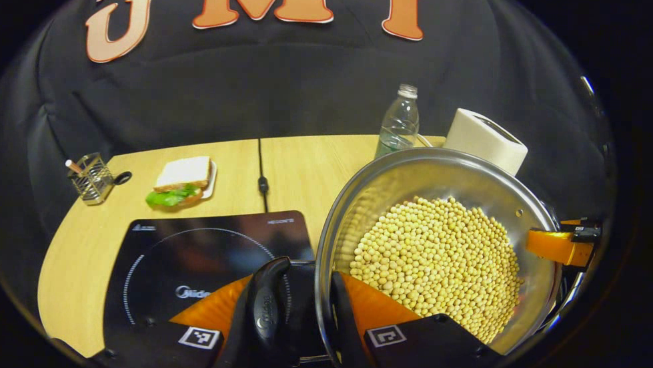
the pot at (437, 233) z-depth (centimetres) ... 21
the black handle at (269, 310) depth (from camera) (centimetres) ... 9
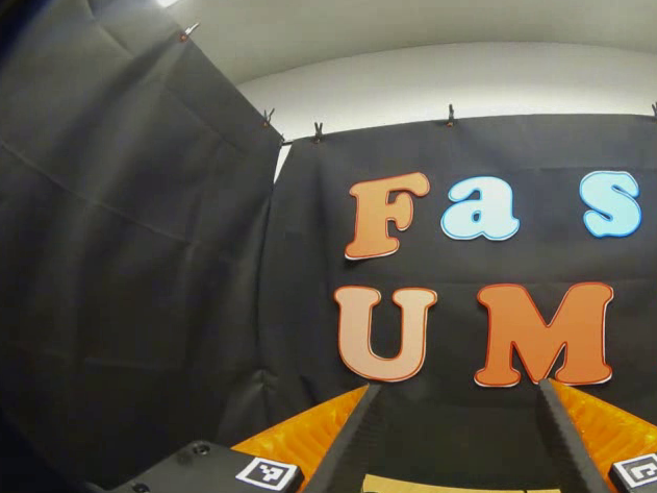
the spot at pixel (274, 97) z-depth (centimetres) ... 237
the spot at pixel (209, 289) depth (from camera) (centimetres) ... 87
